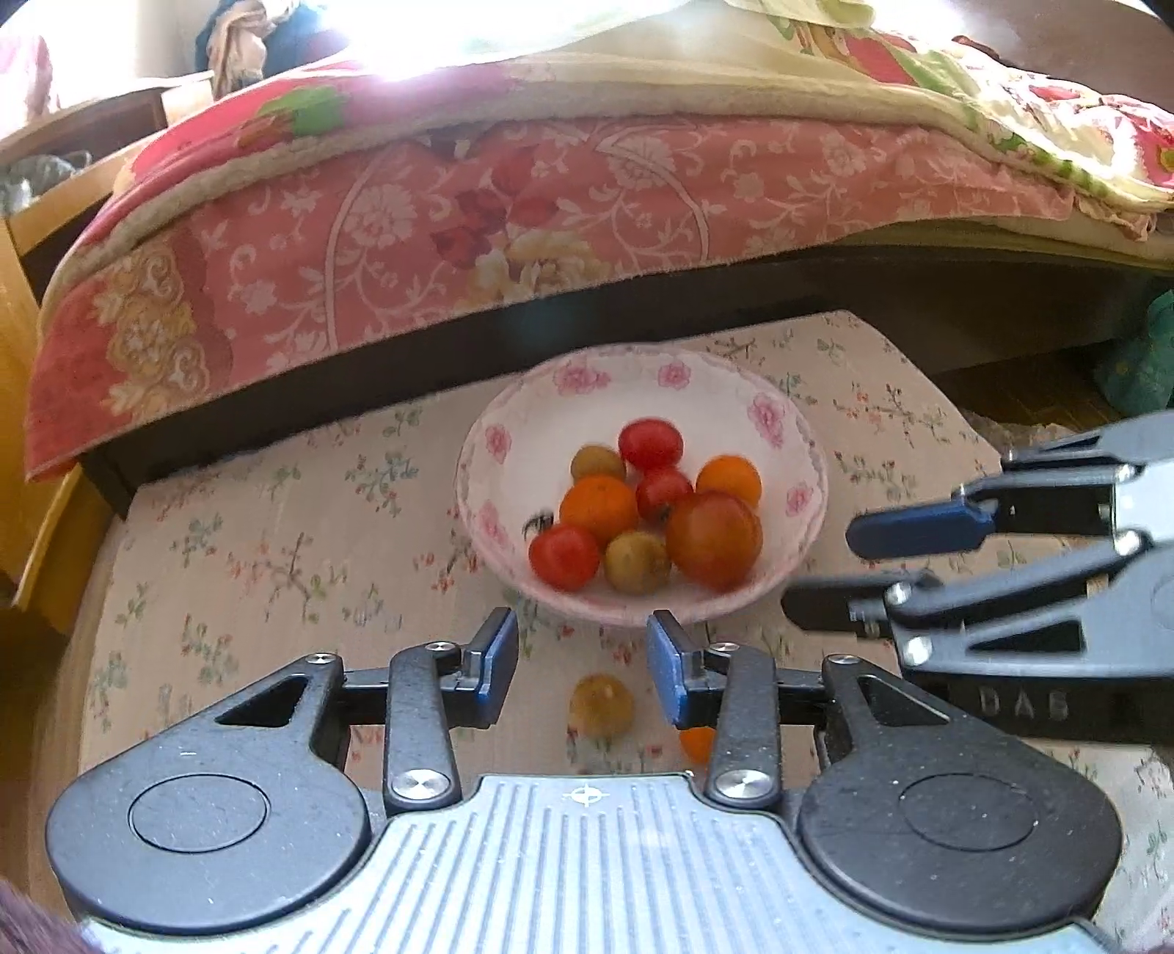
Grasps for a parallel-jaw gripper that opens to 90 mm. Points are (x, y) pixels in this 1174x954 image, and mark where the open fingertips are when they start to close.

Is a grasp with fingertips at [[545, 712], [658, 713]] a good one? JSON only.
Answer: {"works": true}

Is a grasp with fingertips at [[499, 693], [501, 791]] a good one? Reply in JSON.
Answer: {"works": false, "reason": "misses"}

